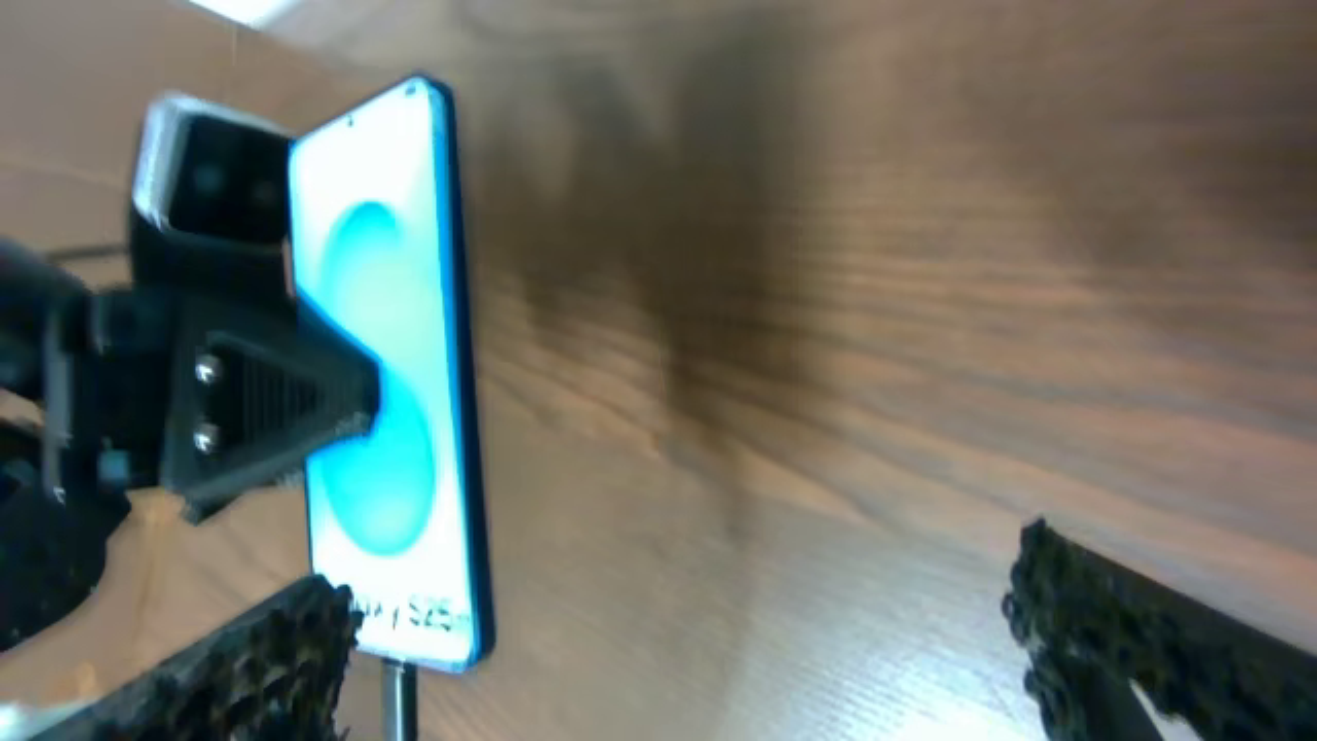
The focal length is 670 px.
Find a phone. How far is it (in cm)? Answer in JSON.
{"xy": [396, 492], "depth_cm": 18.1}
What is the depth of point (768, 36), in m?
0.263
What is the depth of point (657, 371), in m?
0.284
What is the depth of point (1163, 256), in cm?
17.1
